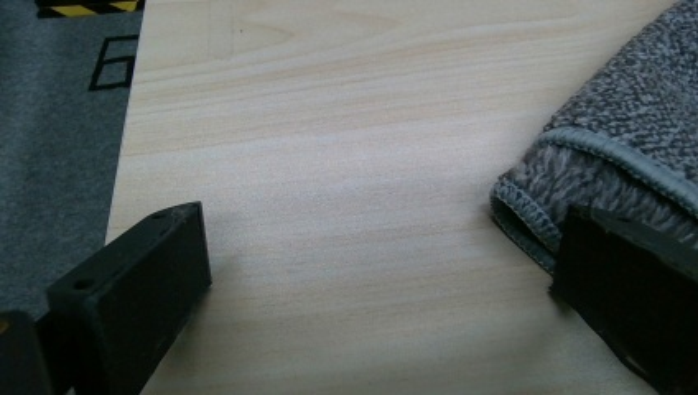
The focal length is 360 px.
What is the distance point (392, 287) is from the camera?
97mm

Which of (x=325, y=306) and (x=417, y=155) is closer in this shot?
(x=325, y=306)

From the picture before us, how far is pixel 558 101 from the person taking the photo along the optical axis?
0.410 feet

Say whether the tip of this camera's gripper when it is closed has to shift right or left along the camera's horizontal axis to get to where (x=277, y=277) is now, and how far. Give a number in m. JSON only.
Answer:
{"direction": "left", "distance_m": 0.029}

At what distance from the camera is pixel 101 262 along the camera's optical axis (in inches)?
2.47

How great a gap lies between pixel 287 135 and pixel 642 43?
117 millimetres

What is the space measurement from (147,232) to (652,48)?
150 millimetres

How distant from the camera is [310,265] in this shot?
10.0cm

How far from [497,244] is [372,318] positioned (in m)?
0.042

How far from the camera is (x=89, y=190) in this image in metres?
0.824

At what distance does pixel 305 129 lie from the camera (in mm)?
121

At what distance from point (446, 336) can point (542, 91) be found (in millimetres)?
93

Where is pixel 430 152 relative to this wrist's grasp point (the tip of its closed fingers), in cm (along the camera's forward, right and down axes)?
(0.3, 1.7, -2.2)

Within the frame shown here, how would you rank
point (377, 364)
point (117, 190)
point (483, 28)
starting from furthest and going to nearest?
1. point (483, 28)
2. point (117, 190)
3. point (377, 364)

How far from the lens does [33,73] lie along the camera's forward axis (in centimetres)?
100.0

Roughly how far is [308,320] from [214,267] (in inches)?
1.21

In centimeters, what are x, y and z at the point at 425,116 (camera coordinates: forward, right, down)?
(12.3, 2.6, -2.8)

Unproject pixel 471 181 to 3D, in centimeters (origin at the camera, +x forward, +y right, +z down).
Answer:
(11.1, 3.8, -0.5)

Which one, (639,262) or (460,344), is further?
(460,344)

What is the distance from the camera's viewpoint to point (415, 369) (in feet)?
0.289

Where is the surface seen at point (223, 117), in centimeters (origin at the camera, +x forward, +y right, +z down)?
(12.4, -4.4, -2.8)

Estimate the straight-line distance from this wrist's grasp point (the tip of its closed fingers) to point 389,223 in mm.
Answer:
8

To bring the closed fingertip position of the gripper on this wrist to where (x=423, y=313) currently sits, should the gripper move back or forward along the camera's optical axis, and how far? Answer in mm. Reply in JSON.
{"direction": "back", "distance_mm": 19}

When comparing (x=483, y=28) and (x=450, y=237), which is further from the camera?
(x=483, y=28)

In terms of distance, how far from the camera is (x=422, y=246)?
10.2cm

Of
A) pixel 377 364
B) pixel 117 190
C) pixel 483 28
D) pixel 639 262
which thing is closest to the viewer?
pixel 639 262

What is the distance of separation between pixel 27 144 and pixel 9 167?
0.227ft
